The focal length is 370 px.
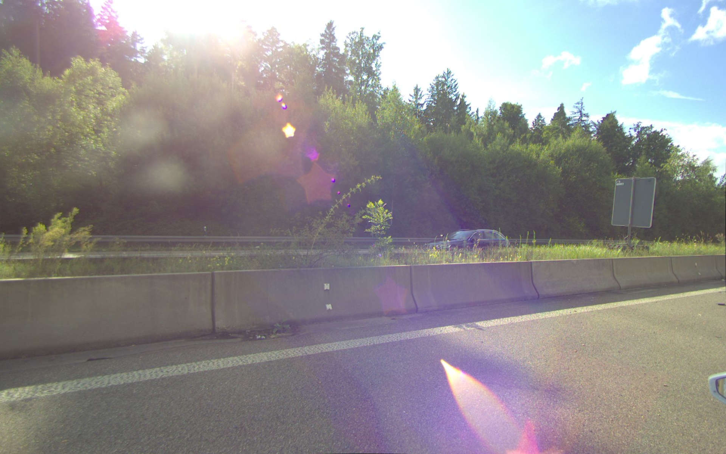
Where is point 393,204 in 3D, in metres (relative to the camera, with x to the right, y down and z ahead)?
(2.68, -2.33, 35.96)

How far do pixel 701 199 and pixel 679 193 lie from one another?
9.26 metres

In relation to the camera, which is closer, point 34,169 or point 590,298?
point 590,298

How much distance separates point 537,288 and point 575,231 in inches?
1770

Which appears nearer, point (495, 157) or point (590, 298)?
point (590, 298)

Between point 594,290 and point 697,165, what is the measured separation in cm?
7737

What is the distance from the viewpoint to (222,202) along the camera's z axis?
27.3 m

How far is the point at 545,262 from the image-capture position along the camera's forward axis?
9.13 meters

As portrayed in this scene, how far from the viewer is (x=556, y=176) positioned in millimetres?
42549

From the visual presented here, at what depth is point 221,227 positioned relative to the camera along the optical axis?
25.8 metres

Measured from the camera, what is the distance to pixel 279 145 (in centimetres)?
2605

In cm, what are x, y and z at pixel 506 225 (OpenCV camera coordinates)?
(1500, -47, 3969)

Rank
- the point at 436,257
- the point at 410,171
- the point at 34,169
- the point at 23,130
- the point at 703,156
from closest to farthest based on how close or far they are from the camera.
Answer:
the point at 436,257 → the point at 23,130 → the point at 34,169 → the point at 410,171 → the point at 703,156

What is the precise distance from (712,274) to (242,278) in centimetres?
1660

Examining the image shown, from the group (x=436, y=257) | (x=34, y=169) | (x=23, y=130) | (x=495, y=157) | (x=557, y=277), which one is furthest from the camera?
(x=495, y=157)

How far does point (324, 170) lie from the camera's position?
28.1 meters

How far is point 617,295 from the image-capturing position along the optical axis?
854 cm

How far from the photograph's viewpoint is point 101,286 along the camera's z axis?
4676 mm

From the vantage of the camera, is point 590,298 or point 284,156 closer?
point 590,298

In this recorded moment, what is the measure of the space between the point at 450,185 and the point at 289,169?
61.1 feet

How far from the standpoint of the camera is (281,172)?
88.1ft

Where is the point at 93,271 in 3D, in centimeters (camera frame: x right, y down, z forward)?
(-380, 55, 520)

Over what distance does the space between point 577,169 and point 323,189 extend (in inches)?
1323
